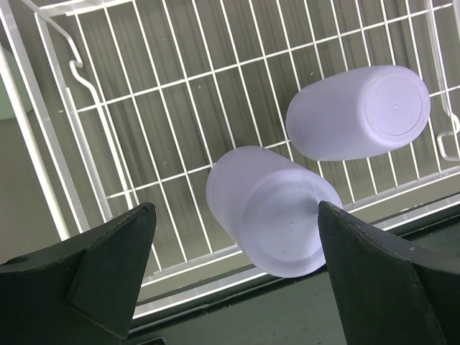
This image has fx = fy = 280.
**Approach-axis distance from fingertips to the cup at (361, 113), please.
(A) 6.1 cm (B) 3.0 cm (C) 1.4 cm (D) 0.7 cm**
A

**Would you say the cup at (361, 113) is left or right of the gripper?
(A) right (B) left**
A

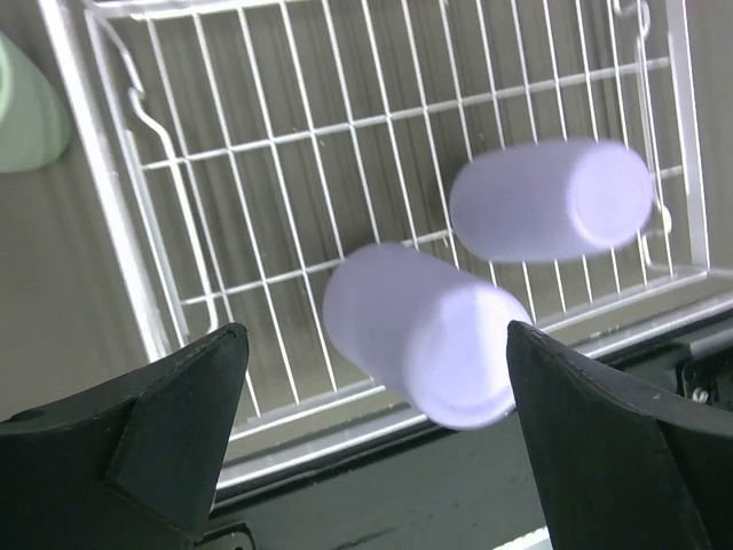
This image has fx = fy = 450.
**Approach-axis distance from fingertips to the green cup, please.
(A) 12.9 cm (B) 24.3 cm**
A

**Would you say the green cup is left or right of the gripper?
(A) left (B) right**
A

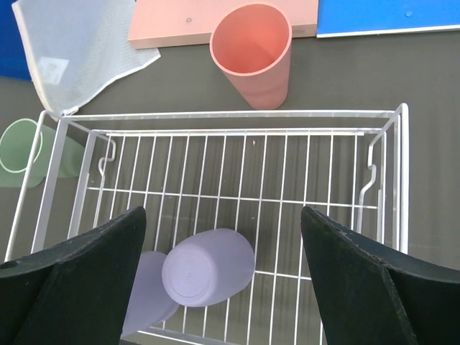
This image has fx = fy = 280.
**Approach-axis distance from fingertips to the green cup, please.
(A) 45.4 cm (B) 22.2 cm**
B

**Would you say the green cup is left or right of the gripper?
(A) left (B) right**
A

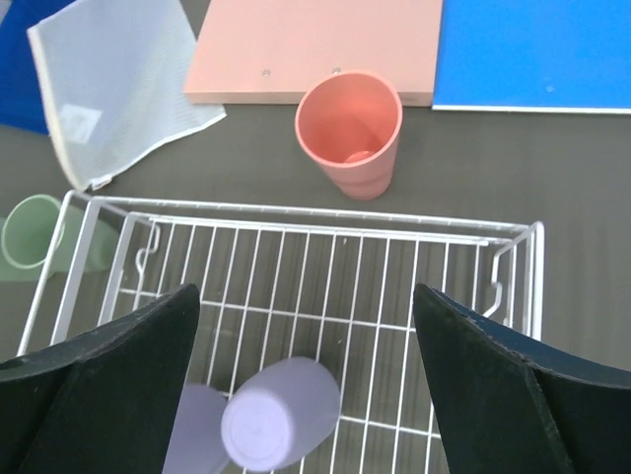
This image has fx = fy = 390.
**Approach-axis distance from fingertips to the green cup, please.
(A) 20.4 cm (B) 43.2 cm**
A

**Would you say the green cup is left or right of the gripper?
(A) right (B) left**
B

